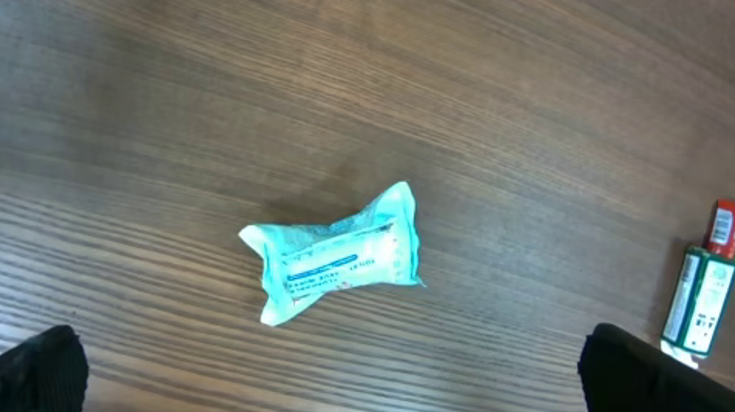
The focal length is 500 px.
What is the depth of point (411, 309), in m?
0.403
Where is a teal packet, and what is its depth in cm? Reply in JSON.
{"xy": [357, 252], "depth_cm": 33.7}
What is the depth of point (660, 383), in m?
0.073
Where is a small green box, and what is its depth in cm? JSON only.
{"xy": [707, 275], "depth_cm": 46.0}
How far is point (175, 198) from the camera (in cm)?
34.5
